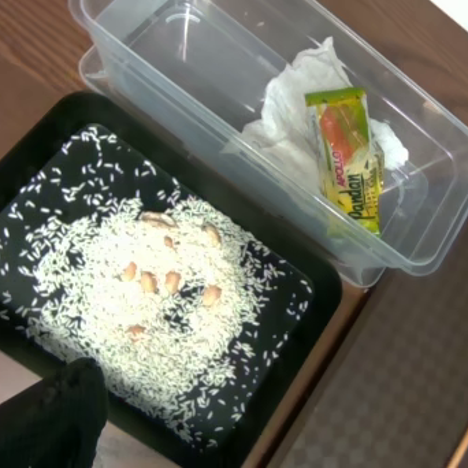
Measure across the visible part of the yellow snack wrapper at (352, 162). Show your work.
Actual span ≈ 5.7 cm
Edge pixels: (318, 168), (382, 157)
Span in the image = √((382 - 318)² + (168 - 157)²) = 65 px
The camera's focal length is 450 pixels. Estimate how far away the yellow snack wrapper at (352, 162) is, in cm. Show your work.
Distance = focal length × actual span / span in the image = 450 × 5.7 / 65 = 39.5 cm
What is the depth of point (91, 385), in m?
0.090
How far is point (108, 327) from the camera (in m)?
0.349
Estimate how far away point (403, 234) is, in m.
0.412
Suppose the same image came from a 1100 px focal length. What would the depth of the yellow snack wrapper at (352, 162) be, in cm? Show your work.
Distance = focal length × actual span / span in the image = 1100 × 5.7 / 65 = 96.5 cm
